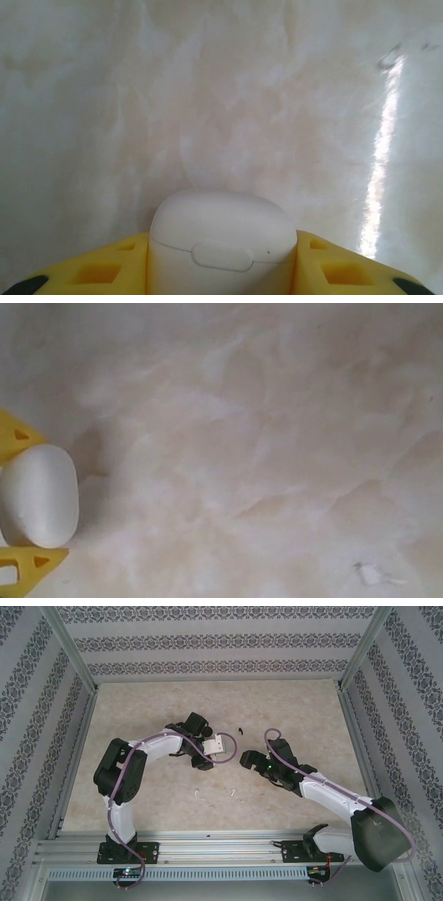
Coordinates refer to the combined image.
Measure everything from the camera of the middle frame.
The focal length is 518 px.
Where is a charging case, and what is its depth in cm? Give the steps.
Location: (38, 496)
Endpoints: (38, 445), (38, 546)
Size in the image = 546 - 445 = 101 px
Real size ≈ 4.2 cm
Depth = focal length * real size / size in the image = 518 * 4.2 / 101 = 21.5 cm
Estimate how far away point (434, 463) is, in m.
0.158
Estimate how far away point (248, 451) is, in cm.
20.0
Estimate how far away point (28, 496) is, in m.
0.208
